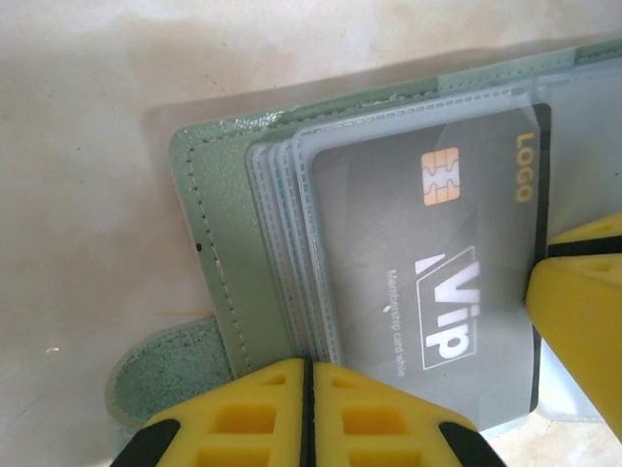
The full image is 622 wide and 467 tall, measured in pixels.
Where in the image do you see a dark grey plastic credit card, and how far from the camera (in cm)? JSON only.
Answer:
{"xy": [432, 265], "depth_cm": 8.8}

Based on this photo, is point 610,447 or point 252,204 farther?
point 610,447

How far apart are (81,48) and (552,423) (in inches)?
6.86

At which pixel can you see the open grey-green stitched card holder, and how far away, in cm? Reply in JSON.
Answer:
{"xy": [219, 195], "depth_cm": 7.6}

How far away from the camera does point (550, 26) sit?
3.77 inches

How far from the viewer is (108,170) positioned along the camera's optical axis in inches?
2.87

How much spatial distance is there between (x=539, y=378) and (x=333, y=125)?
0.308 feet

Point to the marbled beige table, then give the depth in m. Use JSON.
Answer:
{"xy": [85, 115], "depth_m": 0.069}

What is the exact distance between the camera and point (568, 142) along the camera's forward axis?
0.304 ft

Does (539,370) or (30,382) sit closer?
(30,382)

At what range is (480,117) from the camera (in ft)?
0.269

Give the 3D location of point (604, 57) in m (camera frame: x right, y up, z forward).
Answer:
(0.071, 0.043, 0.095)

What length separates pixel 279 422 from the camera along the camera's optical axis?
64 mm

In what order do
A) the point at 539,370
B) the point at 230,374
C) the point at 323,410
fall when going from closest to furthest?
1. the point at 323,410
2. the point at 230,374
3. the point at 539,370

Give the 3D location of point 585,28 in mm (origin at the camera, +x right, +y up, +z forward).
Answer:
(69, 52, 99)

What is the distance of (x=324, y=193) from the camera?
79 mm

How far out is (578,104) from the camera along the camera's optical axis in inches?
3.61

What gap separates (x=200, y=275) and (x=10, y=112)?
0.044 m

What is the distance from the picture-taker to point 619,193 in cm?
10.5
